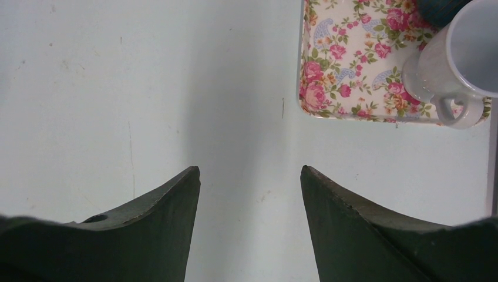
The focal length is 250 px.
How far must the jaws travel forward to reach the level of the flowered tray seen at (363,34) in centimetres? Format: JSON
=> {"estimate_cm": 21.6}
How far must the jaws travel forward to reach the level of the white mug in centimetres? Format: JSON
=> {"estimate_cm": 9.7}
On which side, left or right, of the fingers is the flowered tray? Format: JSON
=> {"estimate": "right"}
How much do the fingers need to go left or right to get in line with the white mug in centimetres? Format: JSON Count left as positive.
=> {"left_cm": -16.9}
